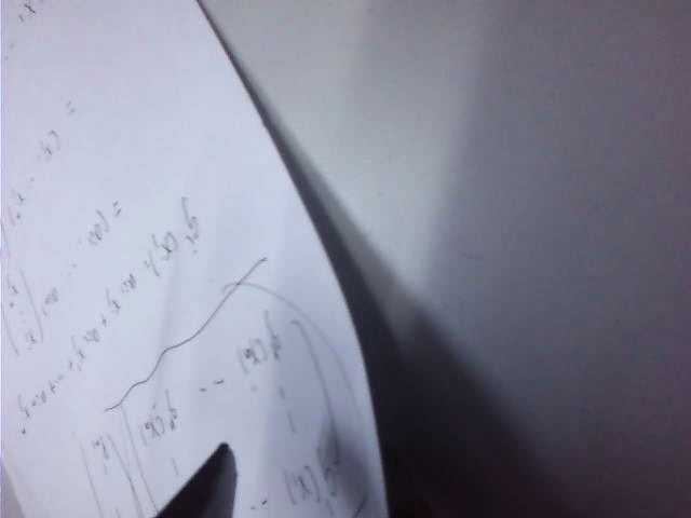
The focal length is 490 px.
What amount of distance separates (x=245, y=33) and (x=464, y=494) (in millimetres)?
116

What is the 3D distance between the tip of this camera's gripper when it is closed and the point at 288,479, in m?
0.034

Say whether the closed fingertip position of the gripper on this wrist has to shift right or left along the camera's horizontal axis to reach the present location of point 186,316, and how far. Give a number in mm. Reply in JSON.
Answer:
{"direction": "left", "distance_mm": 39}

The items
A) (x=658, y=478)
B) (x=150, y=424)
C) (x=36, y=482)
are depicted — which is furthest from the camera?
(x=36, y=482)

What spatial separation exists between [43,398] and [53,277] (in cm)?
5.3

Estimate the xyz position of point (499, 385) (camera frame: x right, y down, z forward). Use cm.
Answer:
(2.7, 2.4, 9.1)

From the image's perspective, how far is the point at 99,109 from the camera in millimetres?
162

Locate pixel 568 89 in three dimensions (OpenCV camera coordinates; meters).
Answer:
(0.035, -0.028, 0.081)

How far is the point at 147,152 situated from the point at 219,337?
0.061 metres

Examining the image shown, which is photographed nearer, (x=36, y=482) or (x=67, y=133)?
(x=67, y=133)

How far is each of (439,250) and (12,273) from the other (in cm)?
19.8

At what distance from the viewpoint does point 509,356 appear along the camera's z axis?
90 mm

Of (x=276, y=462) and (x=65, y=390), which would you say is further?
(x=65, y=390)

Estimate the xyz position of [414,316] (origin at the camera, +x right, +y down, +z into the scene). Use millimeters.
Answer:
(13, 12, 101)

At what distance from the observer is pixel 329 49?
0.353 feet

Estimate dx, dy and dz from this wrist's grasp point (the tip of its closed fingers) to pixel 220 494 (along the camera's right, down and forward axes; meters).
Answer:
(-0.013, 0.003, -0.012)

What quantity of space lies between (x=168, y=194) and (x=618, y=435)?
12.5cm

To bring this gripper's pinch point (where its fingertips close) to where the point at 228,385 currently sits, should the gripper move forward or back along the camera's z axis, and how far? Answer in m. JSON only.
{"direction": "forward", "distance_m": 0.038}

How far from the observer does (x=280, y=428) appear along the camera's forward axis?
12.4cm

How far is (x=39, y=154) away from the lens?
0.188m

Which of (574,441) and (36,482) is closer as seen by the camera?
(574,441)

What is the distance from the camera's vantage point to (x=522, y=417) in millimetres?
89

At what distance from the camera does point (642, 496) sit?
0.079 m

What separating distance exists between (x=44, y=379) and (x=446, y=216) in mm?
186

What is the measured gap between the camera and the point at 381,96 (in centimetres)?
10.1

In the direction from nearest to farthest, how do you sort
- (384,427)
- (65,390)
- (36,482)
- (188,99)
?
(384,427), (188,99), (65,390), (36,482)

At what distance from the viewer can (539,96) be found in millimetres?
84
